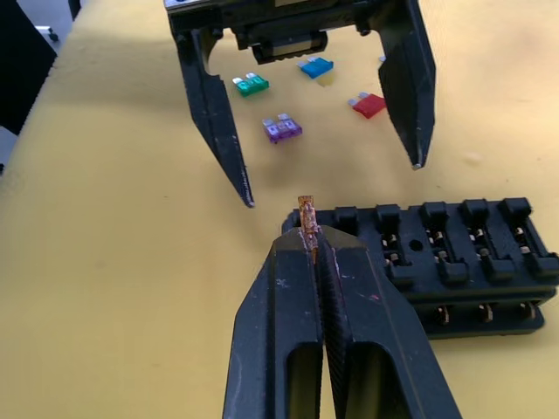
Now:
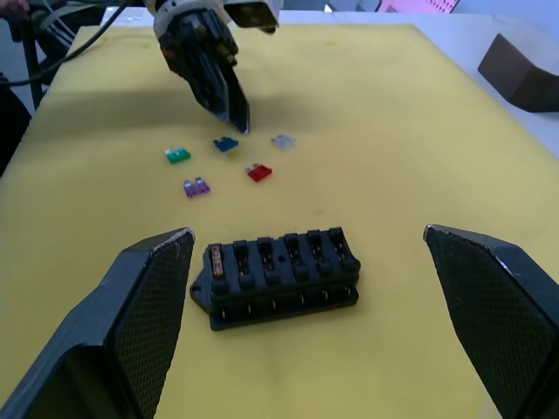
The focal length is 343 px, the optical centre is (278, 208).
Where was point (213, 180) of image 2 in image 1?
[303, 117]
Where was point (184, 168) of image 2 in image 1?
[262, 103]
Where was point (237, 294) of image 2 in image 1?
hidden
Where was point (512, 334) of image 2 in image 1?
on the gripper
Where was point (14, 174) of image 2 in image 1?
[44, 117]
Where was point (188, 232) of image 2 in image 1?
on the gripper
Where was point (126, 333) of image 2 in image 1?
on the gripper
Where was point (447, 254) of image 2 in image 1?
on the gripper
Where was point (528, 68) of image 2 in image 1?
out of view
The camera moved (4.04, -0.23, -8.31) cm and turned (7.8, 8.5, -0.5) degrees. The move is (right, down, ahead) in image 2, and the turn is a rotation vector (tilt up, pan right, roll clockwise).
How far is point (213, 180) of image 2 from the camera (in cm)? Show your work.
In image 1: (303, 117)
Lens distortion: small
Without the rotation = (303, 117) rotated by (-7.8, -8.5, 0.5) degrees = (253, 166)
Parallax in x = 253 - 213 = 40 px
Pixels from centre = 253 - 278 = -25 px
Depth = (focal length * move right - pixels from centre * move ahead) / parallax = (343 * 4.04 - (-25) * (-8.31)) / 40 = (1385.72 - 207.75) / 40 = 1177.97 / 40 = 29.4 cm
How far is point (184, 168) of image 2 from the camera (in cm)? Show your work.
In image 1: (262, 103)
Lens distortion: small
Without the rotation = (262, 103) rotated by (-7.8, -8.5, 0.5) degrees = (212, 151)
Parallax in x = 212 - 184 = 28 px
Pixels from centre = 212 - 278 = -66 px
Depth = (focal length * move right - pixels from centre * move ahead) / parallax = (343 * 4.04 - (-66) * (-8.31)) / 28 = (1385.72 - 548.46) / 28 = 837.26 / 28 = 29.9 cm
